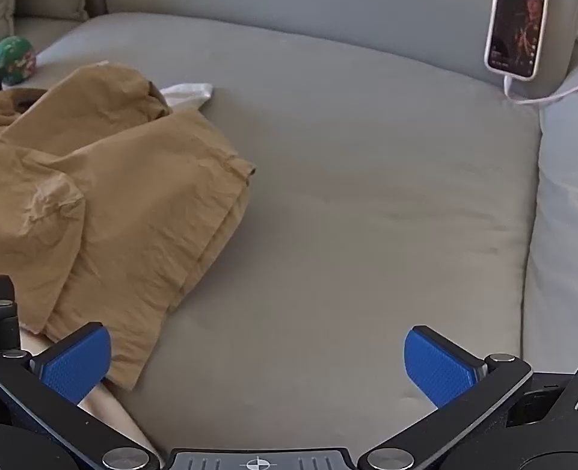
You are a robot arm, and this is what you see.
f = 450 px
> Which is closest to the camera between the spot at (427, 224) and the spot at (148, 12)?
Closer: the spot at (427, 224)
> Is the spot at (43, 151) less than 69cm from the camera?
Yes.
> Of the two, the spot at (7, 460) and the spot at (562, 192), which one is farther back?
The spot at (562, 192), by depth.
